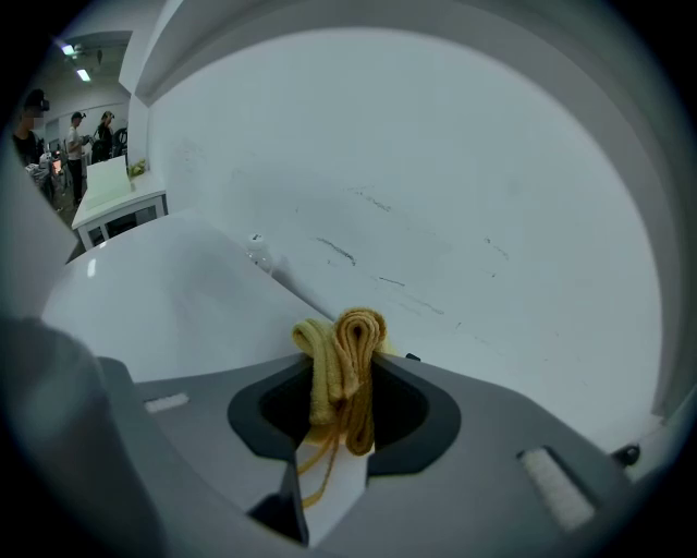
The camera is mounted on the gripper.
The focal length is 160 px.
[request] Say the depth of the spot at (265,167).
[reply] 26.7 cm
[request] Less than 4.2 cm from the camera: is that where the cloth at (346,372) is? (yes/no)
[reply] no
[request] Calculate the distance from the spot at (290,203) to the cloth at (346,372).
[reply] 28.5 cm
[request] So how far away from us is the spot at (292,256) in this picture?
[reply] 32.8 cm
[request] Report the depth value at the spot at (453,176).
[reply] 16.1 cm
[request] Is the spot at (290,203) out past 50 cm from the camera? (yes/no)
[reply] no
